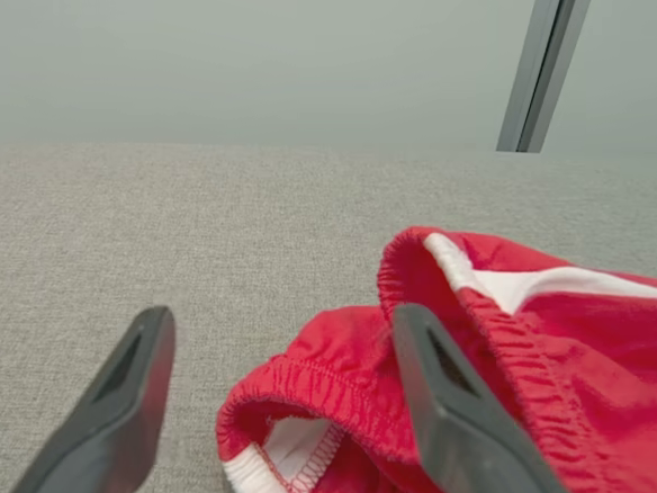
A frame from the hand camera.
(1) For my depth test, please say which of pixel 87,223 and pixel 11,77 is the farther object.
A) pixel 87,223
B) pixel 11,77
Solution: B
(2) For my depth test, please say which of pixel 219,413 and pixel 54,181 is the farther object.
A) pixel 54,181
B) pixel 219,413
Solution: A
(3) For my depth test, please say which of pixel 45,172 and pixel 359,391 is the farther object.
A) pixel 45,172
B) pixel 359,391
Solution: A
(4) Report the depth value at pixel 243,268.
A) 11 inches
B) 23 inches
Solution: A
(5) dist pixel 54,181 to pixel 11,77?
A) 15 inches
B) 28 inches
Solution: A
